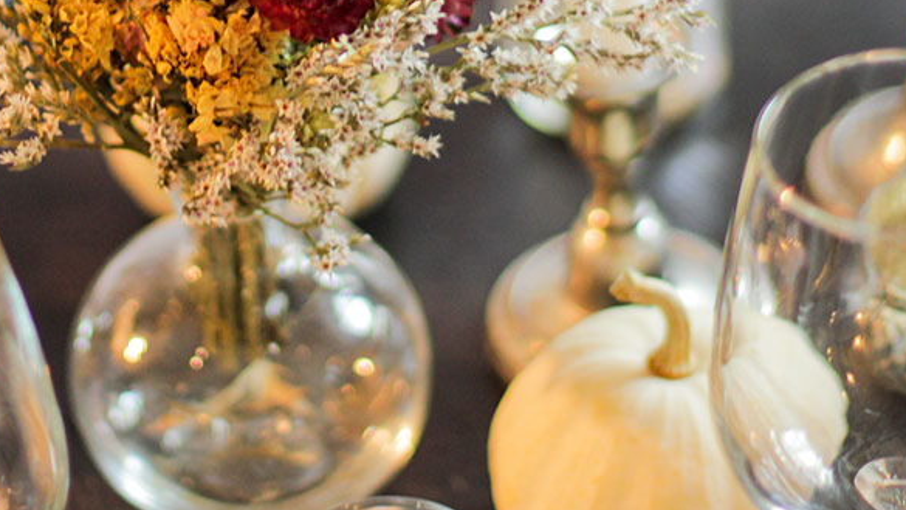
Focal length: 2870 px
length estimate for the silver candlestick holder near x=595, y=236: 97 mm
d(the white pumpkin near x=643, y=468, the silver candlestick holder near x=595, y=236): 105 mm
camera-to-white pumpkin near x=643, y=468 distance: 747 mm
